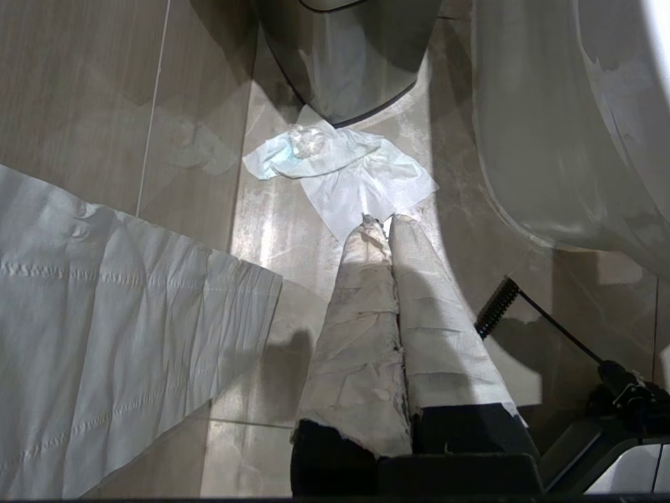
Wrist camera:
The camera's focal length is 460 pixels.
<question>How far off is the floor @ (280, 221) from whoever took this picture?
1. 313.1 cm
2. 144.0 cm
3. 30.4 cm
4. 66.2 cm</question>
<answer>4</answer>
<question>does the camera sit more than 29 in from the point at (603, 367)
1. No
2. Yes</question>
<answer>1</answer>
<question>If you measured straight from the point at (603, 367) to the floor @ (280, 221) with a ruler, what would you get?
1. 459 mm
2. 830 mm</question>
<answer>1</answer>
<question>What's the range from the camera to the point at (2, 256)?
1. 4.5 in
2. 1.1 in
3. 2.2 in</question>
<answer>1</answer>
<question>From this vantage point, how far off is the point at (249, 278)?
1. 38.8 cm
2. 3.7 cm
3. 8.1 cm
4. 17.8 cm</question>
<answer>1</answer>
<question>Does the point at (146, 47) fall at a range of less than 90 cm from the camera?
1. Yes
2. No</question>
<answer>1</answer>
